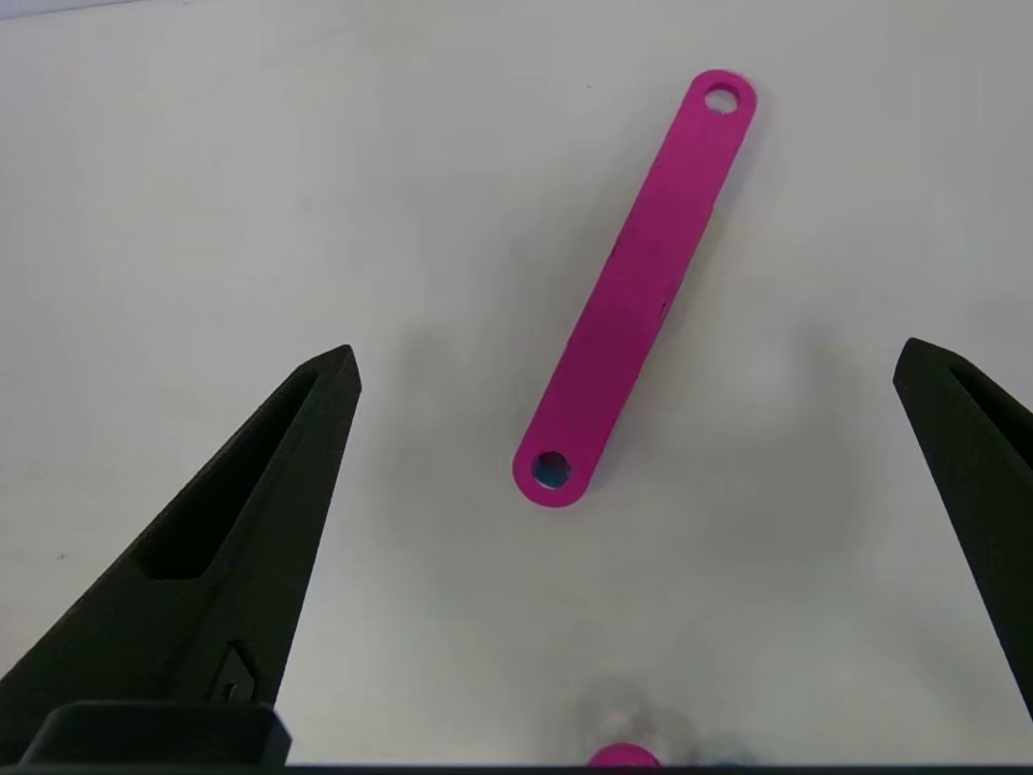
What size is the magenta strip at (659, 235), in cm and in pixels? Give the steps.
Actual span ≈ 12.9 cm
Opposite edges: (537, 502), (735, 73)
Span in the image = sqrt((735 - 537)^2 + (502 - 73)^2) = 472 px
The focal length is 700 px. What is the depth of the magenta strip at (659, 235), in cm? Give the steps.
Depth = focal length * actual span / span in the image = 700 * 12.9 / 472 = 19.1 cm
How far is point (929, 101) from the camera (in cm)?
20.9
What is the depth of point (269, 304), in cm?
19.5
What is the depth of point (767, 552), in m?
0.181
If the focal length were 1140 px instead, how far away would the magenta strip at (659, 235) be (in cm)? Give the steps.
Depth = focal length * actual span / span in the image = 1140 * 12.9 / 472 = 31.2 cm
